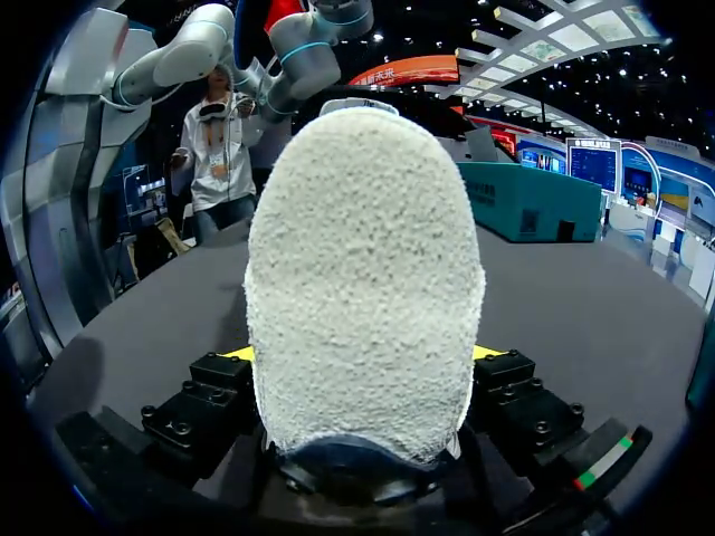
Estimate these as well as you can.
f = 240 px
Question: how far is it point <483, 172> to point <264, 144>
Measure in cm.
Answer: About 258.4 cm

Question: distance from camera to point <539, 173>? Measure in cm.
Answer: About 30.9 cm

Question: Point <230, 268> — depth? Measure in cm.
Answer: About 29.7 cm

